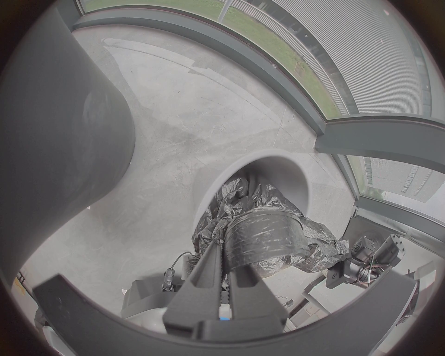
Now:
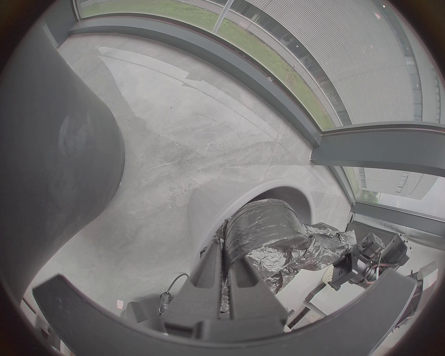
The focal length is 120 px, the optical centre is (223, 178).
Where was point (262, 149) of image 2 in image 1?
[266, 133]
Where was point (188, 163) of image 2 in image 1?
[194, 144]
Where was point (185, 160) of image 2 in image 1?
[192, 141]
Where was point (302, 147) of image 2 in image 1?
[306, 134]
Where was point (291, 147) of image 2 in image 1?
[294, 133]
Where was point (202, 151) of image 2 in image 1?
[208, 133]
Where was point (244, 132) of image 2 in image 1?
[248, 116]
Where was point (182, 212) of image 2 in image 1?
[188, 190]
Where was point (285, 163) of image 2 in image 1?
[289, 148]
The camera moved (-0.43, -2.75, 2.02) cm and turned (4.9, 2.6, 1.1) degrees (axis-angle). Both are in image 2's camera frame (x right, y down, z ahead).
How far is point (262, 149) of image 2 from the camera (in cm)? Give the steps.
Match in image 1: (266, 133)
Lens distortion: small
With the camera's turn undone = (266, 133) rotated by (-4.9, -2.6, -1.1) degrees = (258, 144)
Disparity in y = 144 - 149 = -5 px, too small to triangulate
Depth ≈ 40.1 cm
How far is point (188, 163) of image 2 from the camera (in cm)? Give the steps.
Match in image 1: (194, 144)
Lens distortion: small
With the camera's turn undone = (194, 144) rotated by (-4.9, -2.6, -1.1) degrees = (188, 155)
Disparity in y = 155 - 163 = -8 px, too small to triangulate
Depth ≈ 31.5 cm
